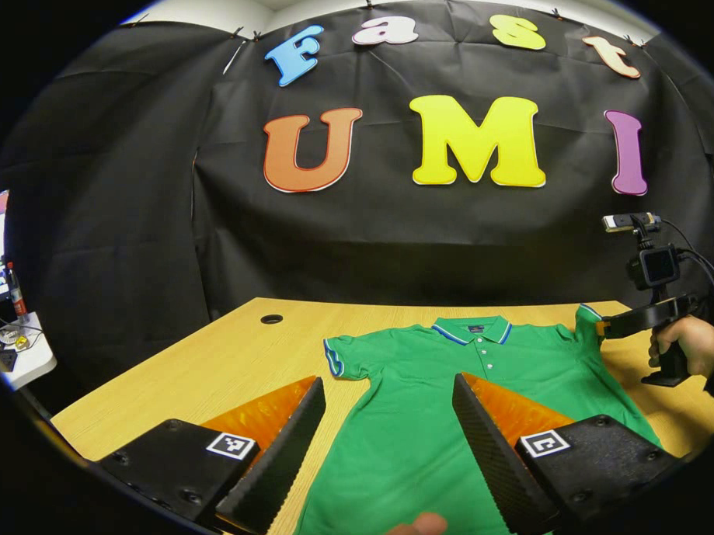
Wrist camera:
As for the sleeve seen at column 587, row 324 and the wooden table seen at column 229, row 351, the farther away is the wooden table.
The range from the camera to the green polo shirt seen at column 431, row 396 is 27.9 cm.
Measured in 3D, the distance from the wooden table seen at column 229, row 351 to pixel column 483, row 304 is 62.9 cm.
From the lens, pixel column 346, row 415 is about 26.5 cm away.
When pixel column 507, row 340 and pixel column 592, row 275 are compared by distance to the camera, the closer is pixel column 507, row 340.
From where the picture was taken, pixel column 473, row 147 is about 51.4 cm away.
